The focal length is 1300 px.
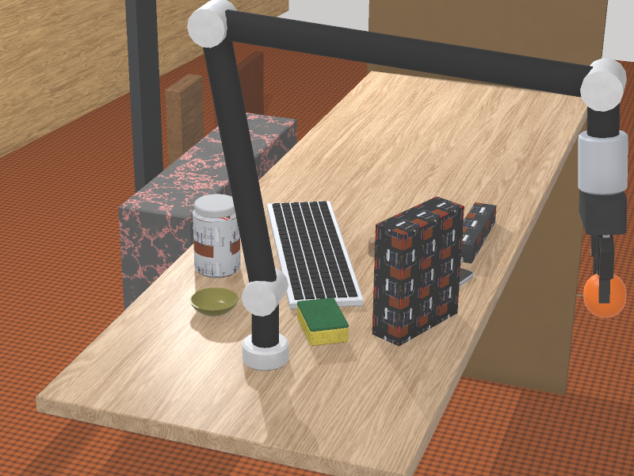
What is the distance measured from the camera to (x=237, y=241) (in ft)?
7.732

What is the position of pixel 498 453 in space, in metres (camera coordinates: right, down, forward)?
(0.476, 0.566, 3.421)

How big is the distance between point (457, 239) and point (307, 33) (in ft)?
1.688

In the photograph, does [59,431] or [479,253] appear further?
[59,431]

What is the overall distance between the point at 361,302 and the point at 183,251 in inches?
41.58

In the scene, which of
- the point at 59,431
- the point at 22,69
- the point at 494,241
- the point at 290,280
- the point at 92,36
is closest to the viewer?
the point at 290,280

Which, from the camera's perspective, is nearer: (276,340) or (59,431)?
(276,340)

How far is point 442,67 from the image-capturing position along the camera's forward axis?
1814mm

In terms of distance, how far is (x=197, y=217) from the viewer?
232.7 cm

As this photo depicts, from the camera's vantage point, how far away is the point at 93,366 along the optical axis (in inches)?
81.95

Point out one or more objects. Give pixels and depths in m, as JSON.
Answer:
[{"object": "keyboard", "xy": [313, 253], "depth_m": 2.433}]

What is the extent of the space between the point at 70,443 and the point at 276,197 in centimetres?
112.2

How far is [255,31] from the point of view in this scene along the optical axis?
1.857 meters

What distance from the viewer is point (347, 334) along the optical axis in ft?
7.061

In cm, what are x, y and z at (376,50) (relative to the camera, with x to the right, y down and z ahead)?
(8.3, -26.3, 182.6)

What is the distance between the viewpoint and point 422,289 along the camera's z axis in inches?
84.58

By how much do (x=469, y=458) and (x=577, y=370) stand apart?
0.580 meters

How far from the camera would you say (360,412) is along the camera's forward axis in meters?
1.966
